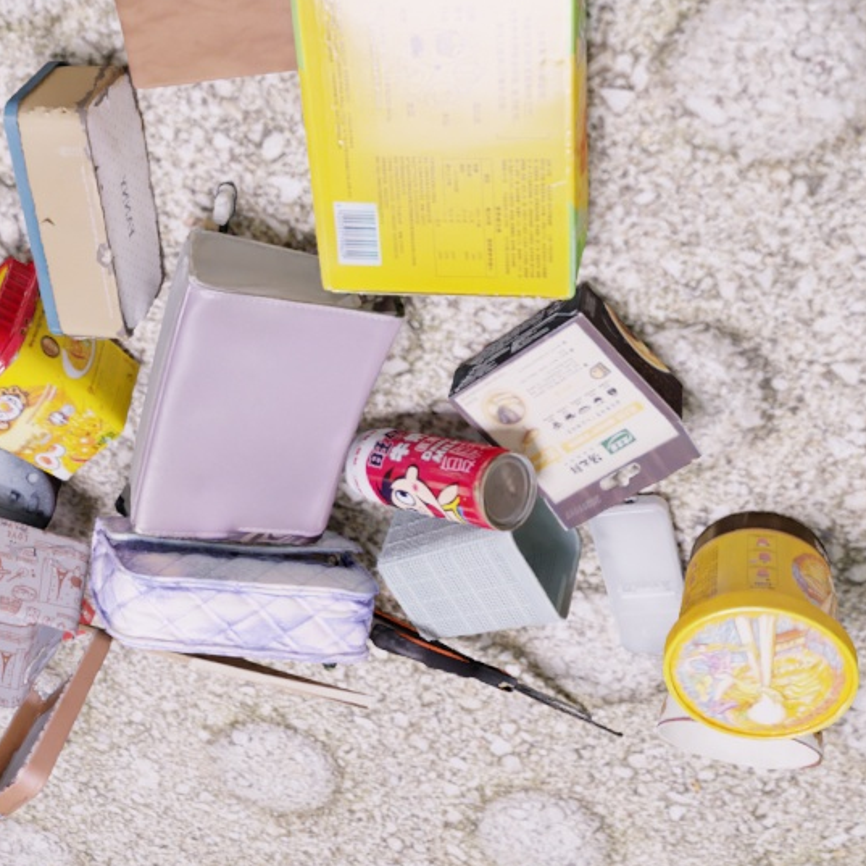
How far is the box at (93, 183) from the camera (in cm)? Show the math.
Opposite edges: (61, 62), (118, 338)
Actual size parallel to the image plane ≈ 18.1 cm
Apparent size = √((118 − 61)² + (338 − 62)²) = 282 px
Focal length ≈ 1480 px
Distance = focal length × actual size ÷ apparent size = 1480 × 18.1 ÷ 282 = 95.0 cm
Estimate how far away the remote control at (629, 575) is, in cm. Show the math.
Opposite edges: (619, 503), (660, 652)
Actual size parallel to the image plane ≈ 11.0 cm
Apparent size = √((660 − 619)² + (652 − 503)²) = 155 px
Distance = focal length × actual size ÷ apparent size = 1480 × 11.0 ÷ 155 = 105.0 cm
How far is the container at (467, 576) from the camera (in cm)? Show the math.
Opposite edges: (378, 571), (580, 554)
Actual size parallel to the image plane ≈ 14.2 cm
Apparent size = √((580 − 378)² + (571 − 554)²) = 203 px
Distance = focal length × actual size ÷ apparent size = 1480 × 14.2 ÷ 203 = 103.5 cm
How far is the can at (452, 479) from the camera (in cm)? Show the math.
Opposite edges: (348, 455), (536, 497)
Actual size parallel to the image plane ≈ 13.0 cm
Apparent size = √((536 − 348)² + (497 − 455)²) = 193 px
Distance = focal length × actual size ÷ apparent size = 1480 × 13.0 ÷ 193 = 99.7 cm
